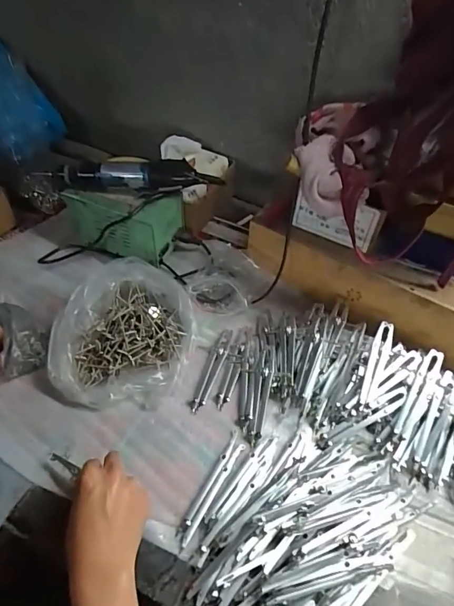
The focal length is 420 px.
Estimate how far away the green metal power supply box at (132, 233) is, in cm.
66.4
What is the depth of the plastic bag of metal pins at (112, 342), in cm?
55.4
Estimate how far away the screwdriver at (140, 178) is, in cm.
62.6
